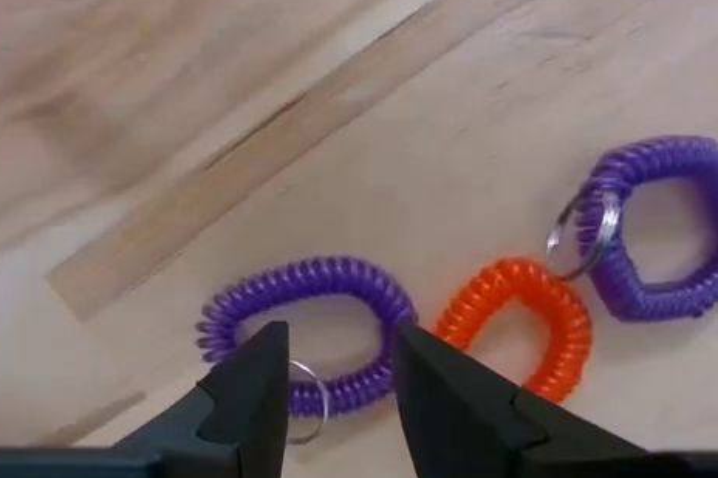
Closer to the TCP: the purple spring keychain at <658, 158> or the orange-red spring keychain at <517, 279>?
That's the orange-red spring keychain.
